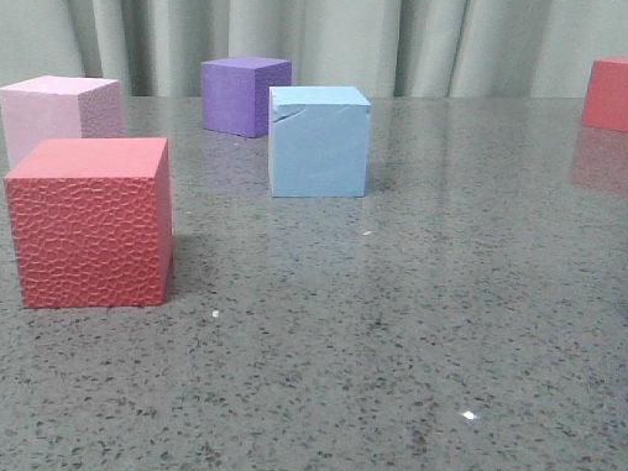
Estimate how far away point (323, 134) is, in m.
0.374
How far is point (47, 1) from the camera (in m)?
0.660
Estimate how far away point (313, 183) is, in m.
0.388
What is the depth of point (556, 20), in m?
0.724
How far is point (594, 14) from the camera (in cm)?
70.0
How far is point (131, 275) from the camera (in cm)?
26.0
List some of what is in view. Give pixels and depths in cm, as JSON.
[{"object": "pink foam cube", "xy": [33, 109], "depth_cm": 41.4}, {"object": "red foam cube", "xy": [606, 101], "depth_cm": 54.9}, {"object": "red textured foam cube", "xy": [88, 218], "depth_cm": 24.9}, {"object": "grey curtain backdrop", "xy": [423, 24], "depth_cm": 68.6}, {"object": "dark purple foam cube", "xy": [234, 90], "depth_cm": 52.3}]
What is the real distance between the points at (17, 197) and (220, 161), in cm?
32.7
